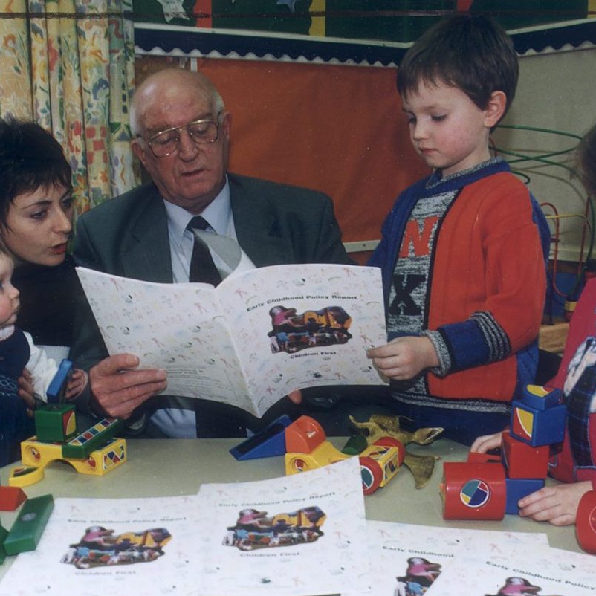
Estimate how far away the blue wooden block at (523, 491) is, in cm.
93.8
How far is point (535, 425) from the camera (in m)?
0.944
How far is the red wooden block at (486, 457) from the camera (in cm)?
104.4
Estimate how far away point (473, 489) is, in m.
0.920
